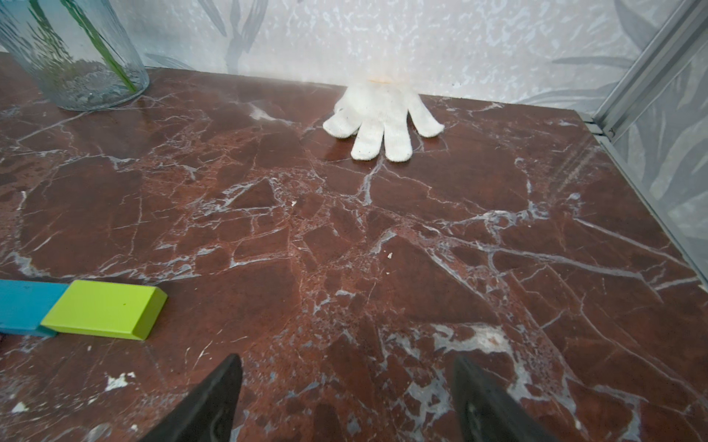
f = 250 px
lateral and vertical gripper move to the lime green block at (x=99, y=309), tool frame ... left: 6.4 inches, then down: 1.3 inches
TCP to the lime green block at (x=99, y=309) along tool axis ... 2.3 inches
